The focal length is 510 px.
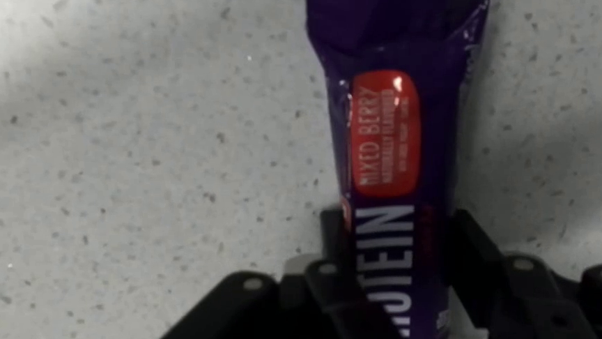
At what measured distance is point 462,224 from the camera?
0.484ft

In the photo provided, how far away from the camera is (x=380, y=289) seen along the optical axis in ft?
0.498

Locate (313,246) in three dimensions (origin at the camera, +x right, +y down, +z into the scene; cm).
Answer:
(0.4, 2.7, 17.4)

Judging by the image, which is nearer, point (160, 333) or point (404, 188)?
point (404, 188)

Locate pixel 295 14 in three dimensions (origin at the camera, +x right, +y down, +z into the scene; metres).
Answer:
(-0.001, -0.044, 0.149)

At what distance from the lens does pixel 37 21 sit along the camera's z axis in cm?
14.6

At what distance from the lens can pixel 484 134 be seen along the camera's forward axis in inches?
6.45

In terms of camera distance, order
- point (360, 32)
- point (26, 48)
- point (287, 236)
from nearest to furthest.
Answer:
point (360, 32) → point (26, 48) → point (287, 236)

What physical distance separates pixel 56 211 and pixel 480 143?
0.139m

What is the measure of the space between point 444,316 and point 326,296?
0.064 m

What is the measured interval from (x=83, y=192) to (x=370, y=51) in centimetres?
10.1

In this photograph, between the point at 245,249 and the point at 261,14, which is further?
the point at 245,249

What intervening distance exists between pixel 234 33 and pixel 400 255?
0.266 feet

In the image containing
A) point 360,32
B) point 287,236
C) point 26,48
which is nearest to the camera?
point 360,32

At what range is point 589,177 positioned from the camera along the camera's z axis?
0.560ft

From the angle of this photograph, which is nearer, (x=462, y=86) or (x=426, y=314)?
(x=462, y=86)

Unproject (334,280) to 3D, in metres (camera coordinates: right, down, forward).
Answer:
(0.008, 0.026, 0.118)

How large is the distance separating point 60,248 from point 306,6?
0.113 meters

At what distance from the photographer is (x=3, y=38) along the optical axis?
0.481 feet

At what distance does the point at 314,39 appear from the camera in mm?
130

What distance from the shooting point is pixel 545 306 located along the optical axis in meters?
0.100

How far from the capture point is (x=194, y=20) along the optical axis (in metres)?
0.148
